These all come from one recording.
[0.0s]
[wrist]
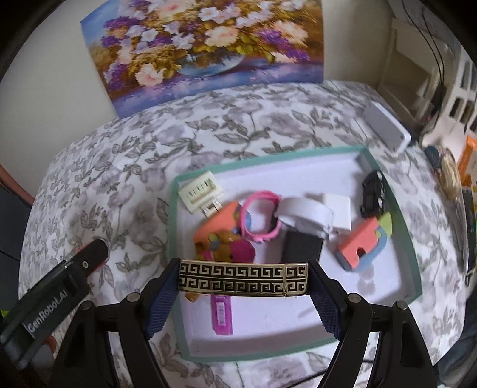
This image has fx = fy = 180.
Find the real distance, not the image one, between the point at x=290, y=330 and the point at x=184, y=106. 46.7 centimeters
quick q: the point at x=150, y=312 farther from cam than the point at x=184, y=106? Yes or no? No
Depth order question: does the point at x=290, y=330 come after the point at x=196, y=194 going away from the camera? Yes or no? No
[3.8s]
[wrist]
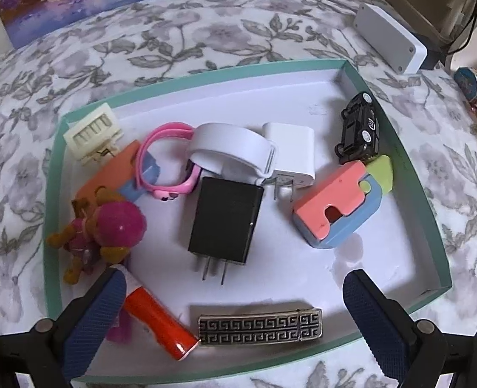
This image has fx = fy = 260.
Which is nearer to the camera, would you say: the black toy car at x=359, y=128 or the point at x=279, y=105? Should be the black toy car at x=359, y=128.
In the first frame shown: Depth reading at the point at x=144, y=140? Close to 33.8 centimeters.
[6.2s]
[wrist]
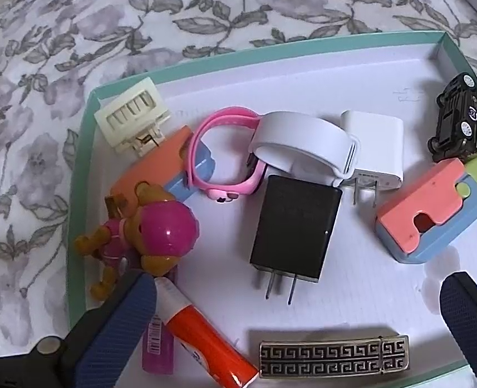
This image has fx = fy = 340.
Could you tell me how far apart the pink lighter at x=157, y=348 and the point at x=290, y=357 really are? It comes to 7.5 centimeters.
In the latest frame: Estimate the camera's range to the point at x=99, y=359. 7.6 centimeters.
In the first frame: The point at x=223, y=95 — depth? Somewhere near 37.0 centimeters.
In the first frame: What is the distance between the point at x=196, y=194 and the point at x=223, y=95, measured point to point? Looks like 29.1 centimeters.
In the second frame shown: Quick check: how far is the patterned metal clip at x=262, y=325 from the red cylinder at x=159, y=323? roughly 6.3 centimeters
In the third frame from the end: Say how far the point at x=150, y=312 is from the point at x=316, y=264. Best guess: 9.3 centimeters.
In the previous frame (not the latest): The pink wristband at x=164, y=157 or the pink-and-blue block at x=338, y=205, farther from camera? The pink wristband, it's more distant.
